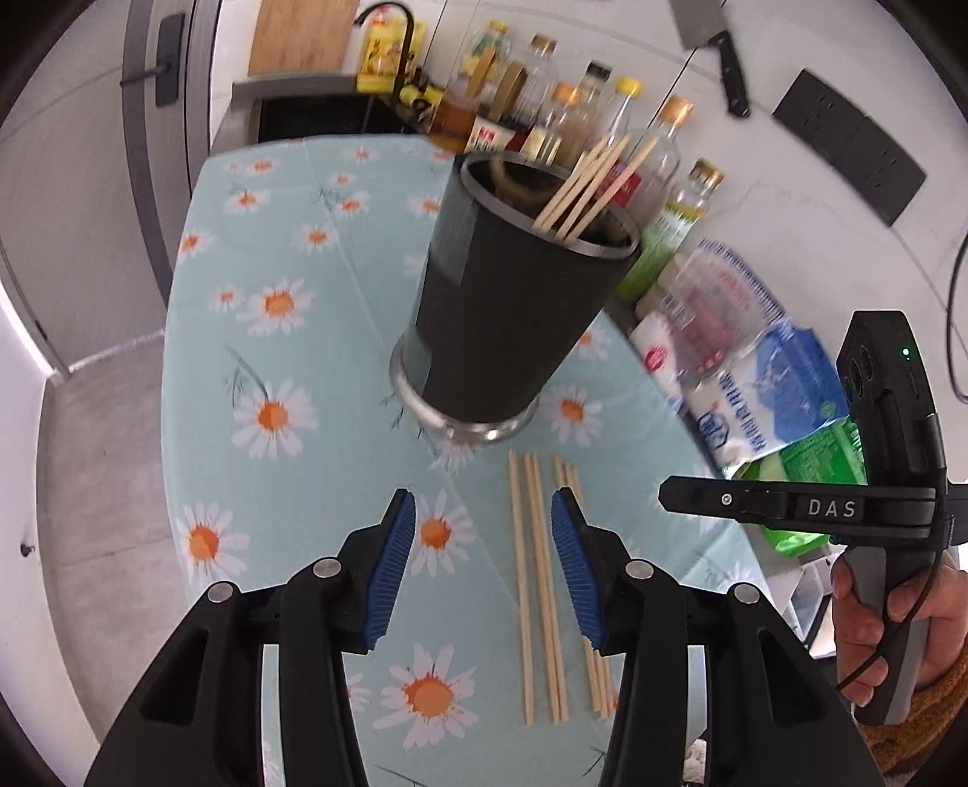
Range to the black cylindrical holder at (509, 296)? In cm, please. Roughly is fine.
17 centimetres
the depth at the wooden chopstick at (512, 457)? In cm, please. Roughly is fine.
27 centimetres
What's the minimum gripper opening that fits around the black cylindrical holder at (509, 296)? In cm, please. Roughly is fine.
9 centimetres
